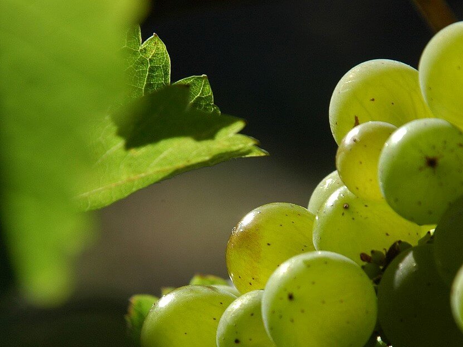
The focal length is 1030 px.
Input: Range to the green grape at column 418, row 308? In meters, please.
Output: 0.123 meters
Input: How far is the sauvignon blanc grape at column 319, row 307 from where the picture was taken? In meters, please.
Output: 0.124 meters
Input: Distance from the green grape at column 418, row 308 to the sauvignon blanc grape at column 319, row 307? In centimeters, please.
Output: 1.2 centimeters
